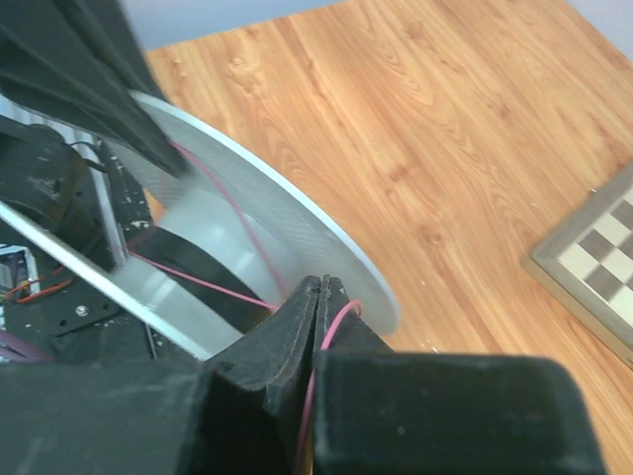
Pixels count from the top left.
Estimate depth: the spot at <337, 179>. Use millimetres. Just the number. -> 499
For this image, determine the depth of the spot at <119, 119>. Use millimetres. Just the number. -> 164
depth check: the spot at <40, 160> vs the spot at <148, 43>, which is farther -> spot at <148, 43>
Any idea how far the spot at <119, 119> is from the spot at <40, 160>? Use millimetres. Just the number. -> 223
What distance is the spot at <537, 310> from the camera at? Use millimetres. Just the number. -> 429
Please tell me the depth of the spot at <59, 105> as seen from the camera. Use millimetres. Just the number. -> 180
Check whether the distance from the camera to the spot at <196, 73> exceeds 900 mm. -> No.
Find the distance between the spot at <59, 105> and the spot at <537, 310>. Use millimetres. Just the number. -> 438
